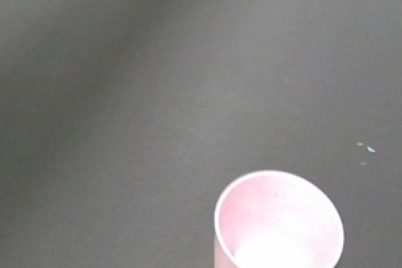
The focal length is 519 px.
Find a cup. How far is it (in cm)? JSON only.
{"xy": [275, 257], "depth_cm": 36.3}
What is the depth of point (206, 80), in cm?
48.1
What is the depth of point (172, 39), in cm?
51.0
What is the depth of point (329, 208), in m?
0.314
